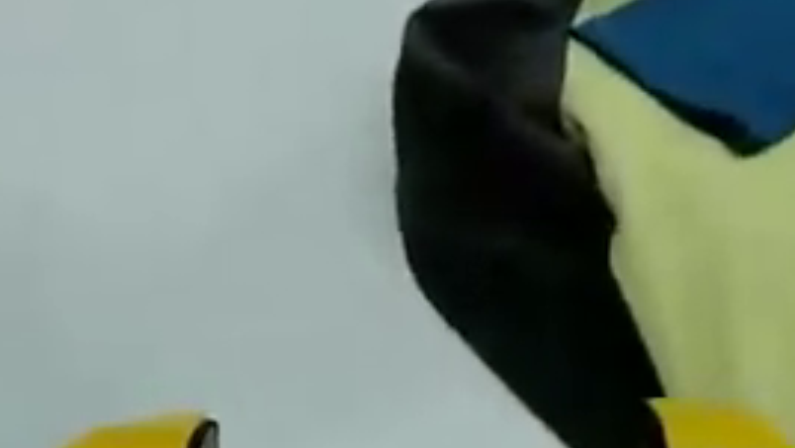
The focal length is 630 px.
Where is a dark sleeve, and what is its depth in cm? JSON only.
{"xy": [502, 203], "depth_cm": 17.3}
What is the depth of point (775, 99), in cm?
21.1
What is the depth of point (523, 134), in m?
0.173
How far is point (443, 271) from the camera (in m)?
0.174
